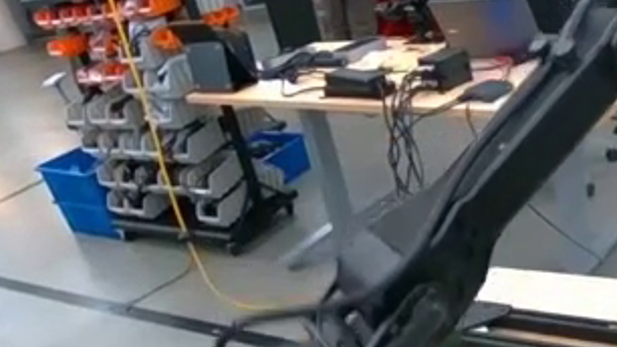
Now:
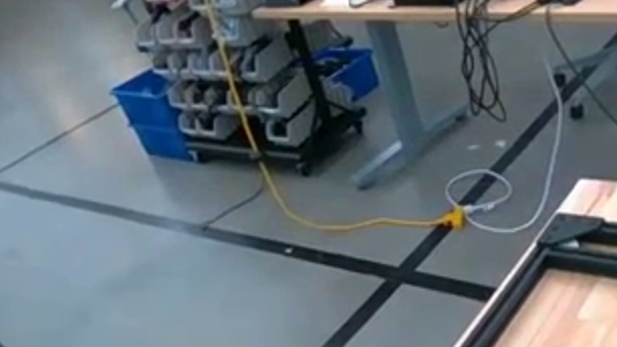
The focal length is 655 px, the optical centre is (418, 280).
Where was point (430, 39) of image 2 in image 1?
[362, 125]
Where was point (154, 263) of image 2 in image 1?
[72, 343]
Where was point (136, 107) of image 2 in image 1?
[62, 185]
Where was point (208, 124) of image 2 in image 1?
[137, 203]
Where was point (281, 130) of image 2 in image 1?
[211, 210]
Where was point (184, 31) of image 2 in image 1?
[116, 112]
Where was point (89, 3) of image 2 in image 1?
[19, 76]
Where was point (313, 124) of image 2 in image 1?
[244, 205]
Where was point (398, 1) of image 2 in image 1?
[328, 92]
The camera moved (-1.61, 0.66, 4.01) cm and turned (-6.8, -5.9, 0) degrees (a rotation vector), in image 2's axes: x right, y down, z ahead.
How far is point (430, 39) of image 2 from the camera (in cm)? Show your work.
Same point in image 1: (362, 125)
Lens distortion: small
Without the rotation = (362, 125) rotated by (6.8, 5.9, 0) degrees = (429, 41)
Disparity in y = 41 - 39 = 2 px, too small to triangulate
Estimated depth ~ 406.5 cm
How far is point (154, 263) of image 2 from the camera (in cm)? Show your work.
Same point in image 1: (72, 343)
Lens distortion: small
Without the rotation = (72, 343) rotated by (6.8, 5.9, 0) degrees = (155, 264)
Disparity in x = 155 - 154 = 1 px, too small to triangulate
Estimated depth ~ 283.4 cm
